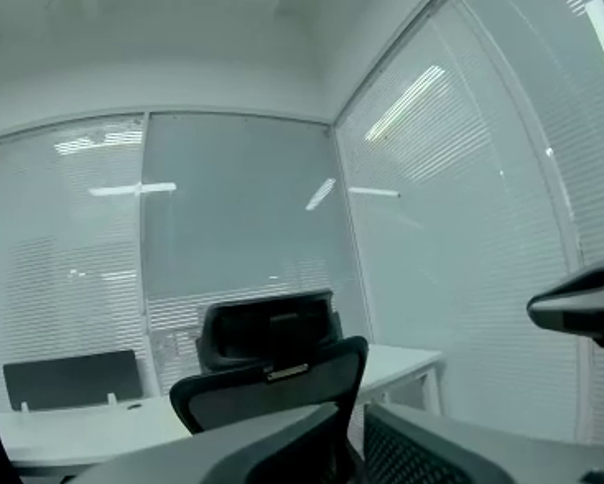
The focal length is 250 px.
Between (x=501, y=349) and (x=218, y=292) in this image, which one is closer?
(x=501, y=349)

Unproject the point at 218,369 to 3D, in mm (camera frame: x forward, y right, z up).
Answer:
(504, -195, -275)

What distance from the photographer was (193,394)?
0.477m

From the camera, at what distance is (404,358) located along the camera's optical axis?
0.990 metres

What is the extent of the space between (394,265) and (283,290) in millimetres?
638

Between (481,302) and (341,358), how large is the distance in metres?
0.626

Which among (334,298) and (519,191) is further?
(334,298)

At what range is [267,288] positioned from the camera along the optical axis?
1.386m

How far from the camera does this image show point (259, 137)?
167.3cm

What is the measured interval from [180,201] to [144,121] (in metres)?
0.627

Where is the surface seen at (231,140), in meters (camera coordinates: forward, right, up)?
(1.598, -0.462, 0.654)

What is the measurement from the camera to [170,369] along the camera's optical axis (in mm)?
1121

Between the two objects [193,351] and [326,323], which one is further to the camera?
[193,351]

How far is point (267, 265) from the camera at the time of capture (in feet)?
4.680

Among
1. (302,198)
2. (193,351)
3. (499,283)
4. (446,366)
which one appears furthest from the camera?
(302,198)

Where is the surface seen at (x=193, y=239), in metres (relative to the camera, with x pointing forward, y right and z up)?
(1.348, -0.591, 0.023)

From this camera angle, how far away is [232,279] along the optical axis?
1.346m

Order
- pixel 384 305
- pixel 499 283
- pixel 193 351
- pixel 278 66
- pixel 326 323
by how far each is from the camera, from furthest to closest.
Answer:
pixel 278 66, pixel 384 305, pixel 193 351, pixel 499 283, pixel 326 323

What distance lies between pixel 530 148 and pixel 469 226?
1.203 ft

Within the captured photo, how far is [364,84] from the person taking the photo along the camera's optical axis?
4.894 feet

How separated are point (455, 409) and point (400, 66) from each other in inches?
70.43

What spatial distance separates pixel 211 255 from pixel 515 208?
1.407 metres

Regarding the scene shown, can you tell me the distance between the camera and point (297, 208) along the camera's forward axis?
1.600 meters
